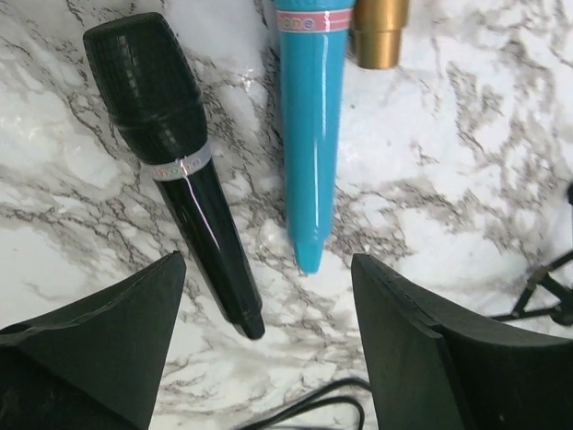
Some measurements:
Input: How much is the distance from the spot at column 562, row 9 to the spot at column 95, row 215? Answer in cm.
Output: about 34.6 cm
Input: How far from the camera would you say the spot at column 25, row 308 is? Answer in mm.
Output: about 233 mm
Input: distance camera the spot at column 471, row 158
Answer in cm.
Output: about 29.8 cm
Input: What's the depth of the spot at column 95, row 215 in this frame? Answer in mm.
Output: about 218 mm
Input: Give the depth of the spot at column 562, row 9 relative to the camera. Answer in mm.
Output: about 255 mm
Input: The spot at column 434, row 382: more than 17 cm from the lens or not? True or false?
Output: false
